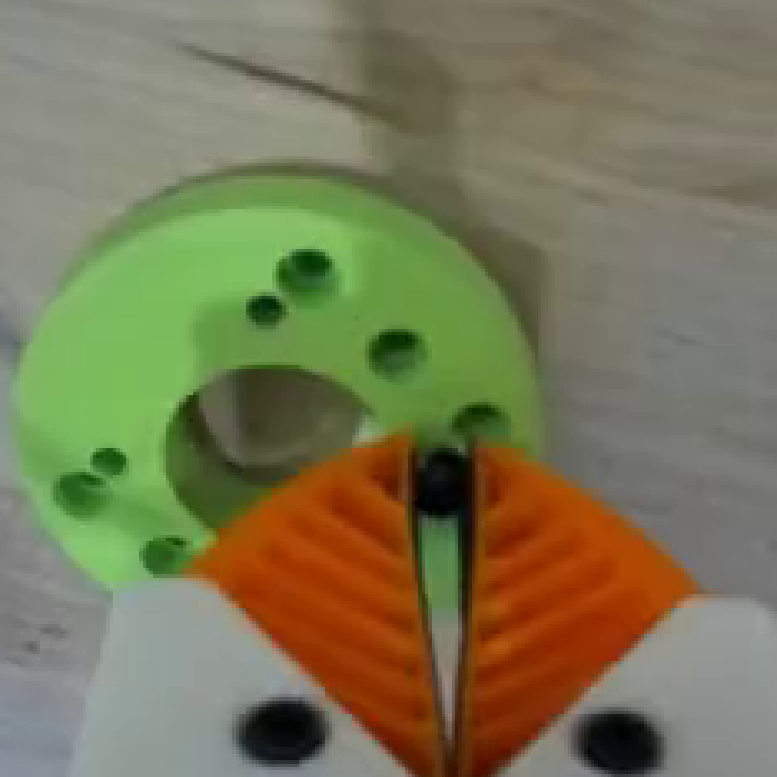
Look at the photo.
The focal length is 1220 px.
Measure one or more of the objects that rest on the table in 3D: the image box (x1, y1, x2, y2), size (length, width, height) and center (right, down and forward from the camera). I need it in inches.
- green plastic ring: [13, 176, 545, 584]; [3.4, 2.1, 1.4]; [-1.0, -0.2, 7.8] in

